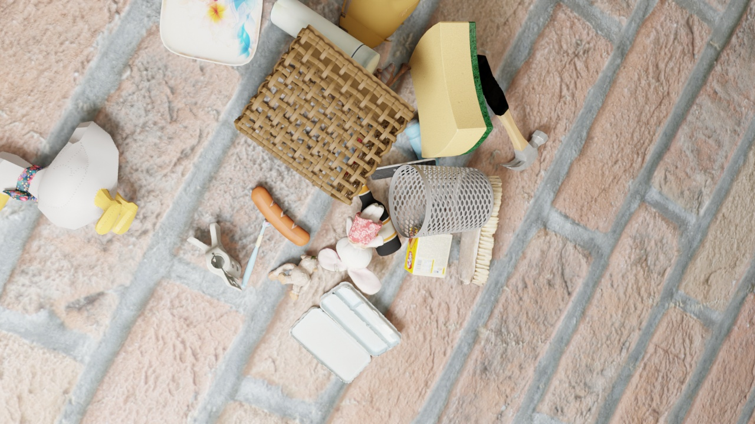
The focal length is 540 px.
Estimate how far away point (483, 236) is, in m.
1.249
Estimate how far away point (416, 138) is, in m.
1.206
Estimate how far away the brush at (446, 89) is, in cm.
111.7
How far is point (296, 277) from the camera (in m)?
1.144
